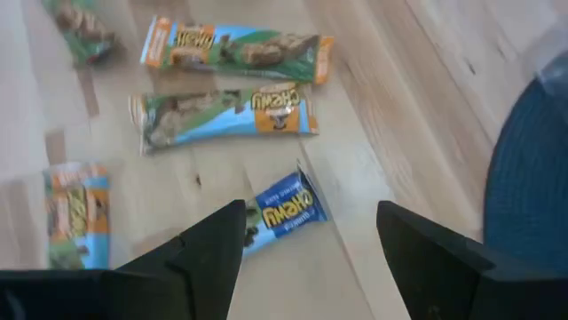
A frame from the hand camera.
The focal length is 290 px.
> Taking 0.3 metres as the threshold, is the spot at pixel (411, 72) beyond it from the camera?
No.
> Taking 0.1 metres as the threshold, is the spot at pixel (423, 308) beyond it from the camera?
No.
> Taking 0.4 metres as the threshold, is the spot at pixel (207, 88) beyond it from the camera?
No.
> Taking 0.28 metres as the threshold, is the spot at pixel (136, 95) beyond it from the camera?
No.
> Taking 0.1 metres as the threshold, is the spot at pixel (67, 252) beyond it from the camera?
Yes.
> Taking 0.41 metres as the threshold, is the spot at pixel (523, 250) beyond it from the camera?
No.
